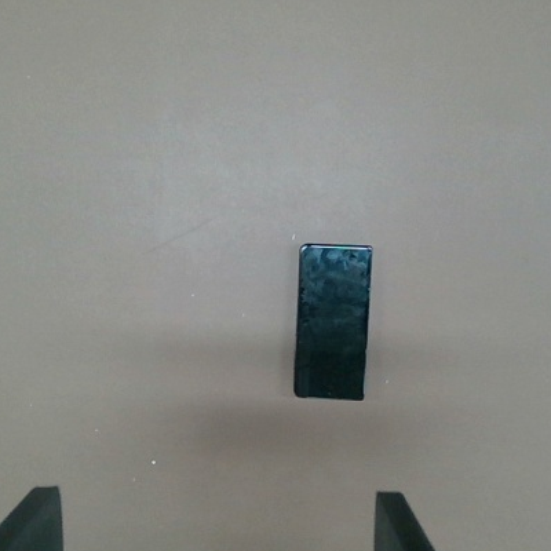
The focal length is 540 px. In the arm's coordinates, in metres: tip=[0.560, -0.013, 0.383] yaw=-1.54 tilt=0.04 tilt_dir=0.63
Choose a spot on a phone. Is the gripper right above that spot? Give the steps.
Phone: pixel (332, 272)
Spot straight below the gripper: (253, 337)
Offset right in the picture: about 0.080 m
Offset up in the picture: about 0.066 m
Picture right, in the arm's axes = (cos(yaw), sin(yaw)) = (cos(-1.54), sin(-1.54)) = (0.031, -1.000)
Picture up, in the arm's axes = (-sin(yaw), cos(yaw)) = (1.000, 0.031)
Move = offset right * picture right + offset up * picture up = 0.080 * (0.031, -1.000) + 0.066 * (1.000, 0.031) = (0.068, -0.078) m
Target = tip + move = (0.560, -0.013) + (0.068, -0.078) = (0.628, -0.091) m
Length of the move = sqrt(0.068^2 + (-0.078)^2) = 0.103 m
Lined up (within 0.02 m)? 0.103 >= 0.02, so no
